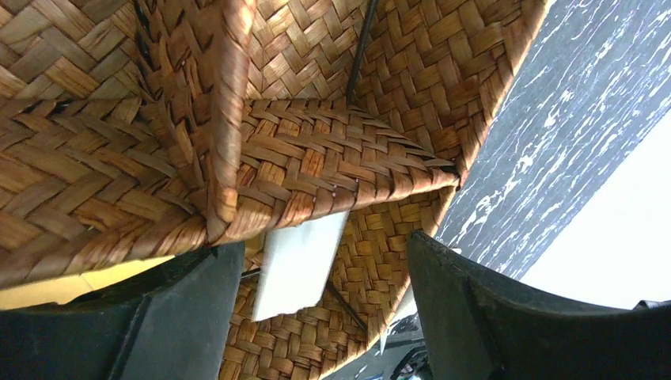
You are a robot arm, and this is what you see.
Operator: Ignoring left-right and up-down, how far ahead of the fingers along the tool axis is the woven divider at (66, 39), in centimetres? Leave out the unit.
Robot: 1.7
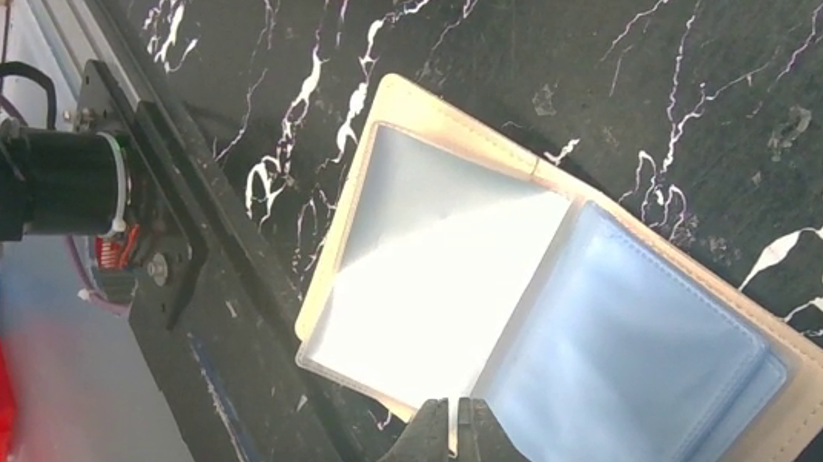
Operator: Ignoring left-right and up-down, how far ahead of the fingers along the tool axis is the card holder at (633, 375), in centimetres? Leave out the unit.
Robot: 2.2
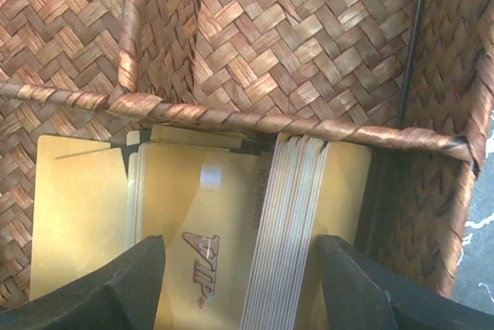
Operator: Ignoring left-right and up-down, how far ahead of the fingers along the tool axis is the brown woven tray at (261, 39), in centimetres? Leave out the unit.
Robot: 8.3
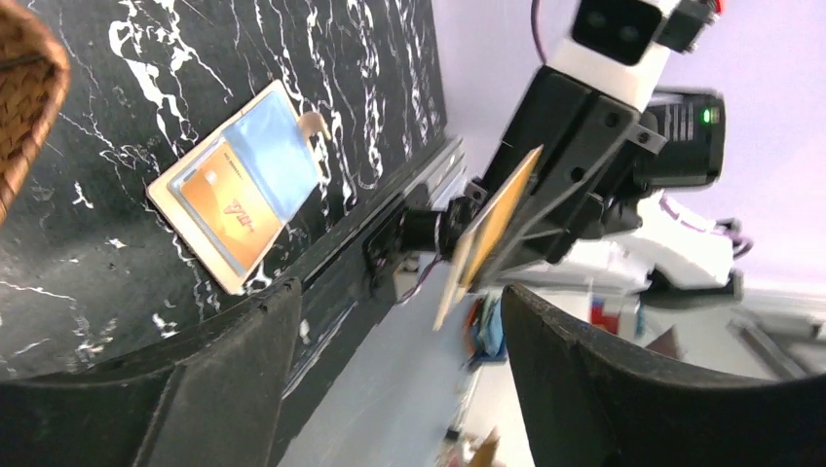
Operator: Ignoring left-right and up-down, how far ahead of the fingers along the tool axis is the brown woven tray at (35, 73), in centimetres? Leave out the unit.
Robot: 7.1
